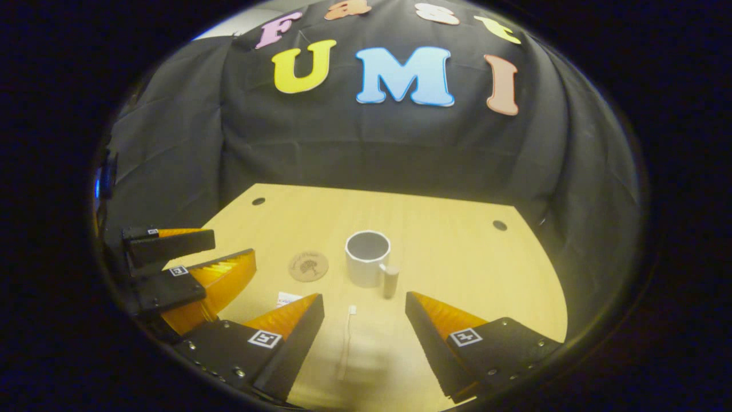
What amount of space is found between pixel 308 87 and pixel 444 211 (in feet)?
2.428

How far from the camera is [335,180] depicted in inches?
31.54

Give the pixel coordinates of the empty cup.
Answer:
(367, 258)

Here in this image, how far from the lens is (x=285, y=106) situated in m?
0.615

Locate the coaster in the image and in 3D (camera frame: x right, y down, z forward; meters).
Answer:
(309,265), at (-0.110, 0.100, 0.378)

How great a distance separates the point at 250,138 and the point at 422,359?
43.70 inches

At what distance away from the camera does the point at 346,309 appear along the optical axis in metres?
0.293

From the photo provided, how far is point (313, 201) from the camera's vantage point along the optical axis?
2.040 ft

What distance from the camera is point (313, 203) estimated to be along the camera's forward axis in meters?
0.606

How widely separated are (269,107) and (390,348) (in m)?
1.020

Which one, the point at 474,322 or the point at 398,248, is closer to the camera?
the point at 474,322

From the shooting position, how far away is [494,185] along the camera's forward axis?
614 mm

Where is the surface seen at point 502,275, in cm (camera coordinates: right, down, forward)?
(31.8, 13.2, 32.2)

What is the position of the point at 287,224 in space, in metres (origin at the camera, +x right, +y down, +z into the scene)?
(-0.211, 0.002, 0.509)

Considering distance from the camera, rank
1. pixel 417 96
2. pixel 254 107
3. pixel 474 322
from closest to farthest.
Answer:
pixel 474 322, pixel 417 96, pixel 254 107

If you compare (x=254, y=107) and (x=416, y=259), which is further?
(x=254, y=107)

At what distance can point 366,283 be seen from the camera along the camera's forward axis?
0.320 meters

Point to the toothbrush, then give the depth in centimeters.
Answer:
(346, 341), 23.7 centimeters

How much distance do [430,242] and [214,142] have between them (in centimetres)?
110.8

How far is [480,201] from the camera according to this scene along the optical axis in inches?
26.69

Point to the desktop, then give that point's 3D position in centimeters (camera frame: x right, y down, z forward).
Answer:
(457, 252), at (23.1, 7.6, 40.6)
